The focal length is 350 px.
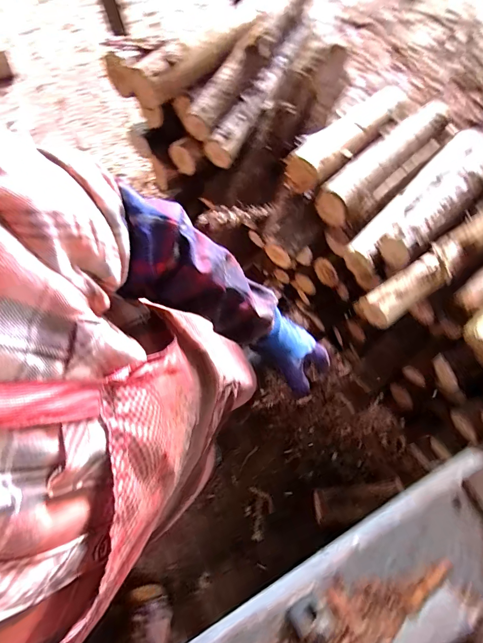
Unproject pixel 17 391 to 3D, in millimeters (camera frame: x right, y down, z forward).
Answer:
(-104, 33, 163)

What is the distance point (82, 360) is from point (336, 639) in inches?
17.14

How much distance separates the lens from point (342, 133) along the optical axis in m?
0.819

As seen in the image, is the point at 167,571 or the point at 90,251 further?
the point at 167,571

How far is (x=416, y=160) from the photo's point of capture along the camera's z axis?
942 millimetres

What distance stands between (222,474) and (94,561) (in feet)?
3.811

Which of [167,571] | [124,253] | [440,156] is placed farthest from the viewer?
[167,571]

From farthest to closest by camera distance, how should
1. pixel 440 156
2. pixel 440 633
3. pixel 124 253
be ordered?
1. pixel 440 156
2. pixel 440 633
3. pixel 124 253

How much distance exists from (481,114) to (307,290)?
1417 millimetres

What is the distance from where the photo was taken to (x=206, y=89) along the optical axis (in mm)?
826

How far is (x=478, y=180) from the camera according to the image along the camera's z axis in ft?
2.574

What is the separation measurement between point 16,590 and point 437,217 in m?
0.863

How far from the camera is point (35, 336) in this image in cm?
16.8

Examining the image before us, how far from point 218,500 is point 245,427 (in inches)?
10.85

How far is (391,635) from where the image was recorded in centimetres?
39.3

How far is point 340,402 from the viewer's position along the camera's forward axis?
4.311ft

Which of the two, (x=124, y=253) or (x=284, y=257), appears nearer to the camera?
(x=124, y=253)

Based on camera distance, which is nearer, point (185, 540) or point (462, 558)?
point (462, 558)

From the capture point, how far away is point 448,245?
726mm

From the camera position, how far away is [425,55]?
1.745 meters

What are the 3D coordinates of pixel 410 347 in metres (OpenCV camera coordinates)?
(0.456, 0.070, 0.949)

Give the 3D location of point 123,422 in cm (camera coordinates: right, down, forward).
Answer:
(-7.6, 6.6, 22.7)

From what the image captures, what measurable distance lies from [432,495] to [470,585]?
99 millimetres
